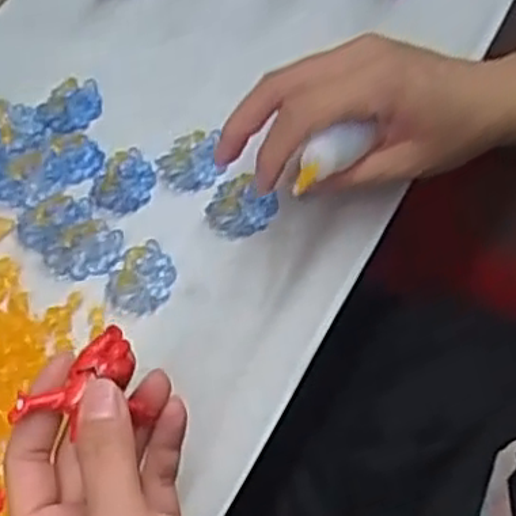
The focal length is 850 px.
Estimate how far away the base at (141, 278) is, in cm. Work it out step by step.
Edge pixels: (147, 241), (146, 315)
Actual span ≈ 3.4 cm
Apparent span = sqrt((147 - 146)^2 + (315 - 241)^2) = 74 px
Distance = focal length * actual span / apparent span = 850 * 3.4 / 74 = 39.1 cm
